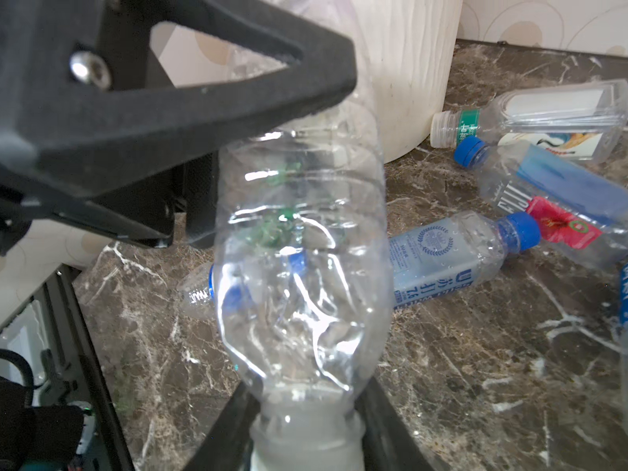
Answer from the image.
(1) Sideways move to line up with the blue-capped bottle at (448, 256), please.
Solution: It's 0.124 meters right.
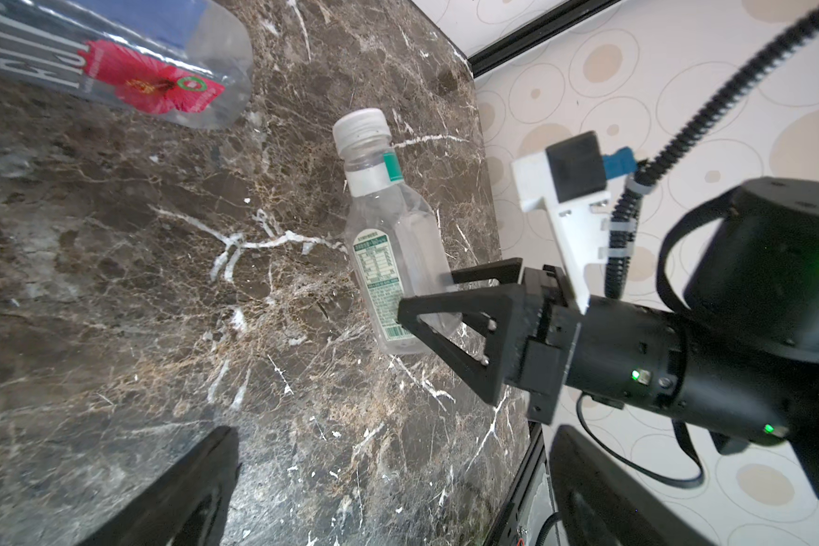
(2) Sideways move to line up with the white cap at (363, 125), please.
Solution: It's 0.017 meters left.
